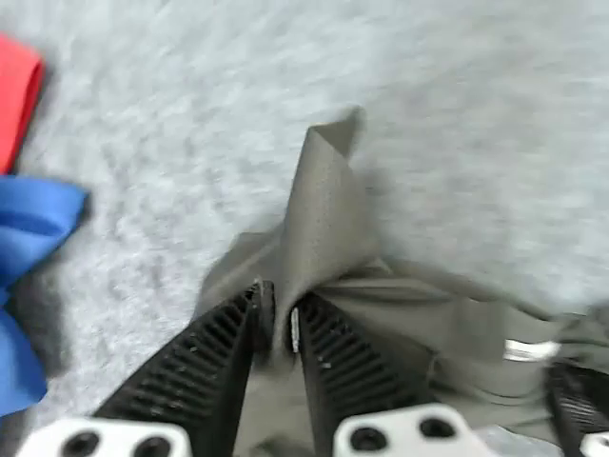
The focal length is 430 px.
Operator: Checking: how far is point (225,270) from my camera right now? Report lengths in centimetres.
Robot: 22.0 cm
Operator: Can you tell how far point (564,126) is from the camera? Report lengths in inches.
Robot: 8.8 in
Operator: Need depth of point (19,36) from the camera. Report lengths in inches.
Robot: 7.7 in
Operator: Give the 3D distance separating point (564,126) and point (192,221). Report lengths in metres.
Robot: 0.196 m
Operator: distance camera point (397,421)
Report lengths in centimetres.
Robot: 7.4 cm
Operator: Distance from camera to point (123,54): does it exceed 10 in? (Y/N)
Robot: N
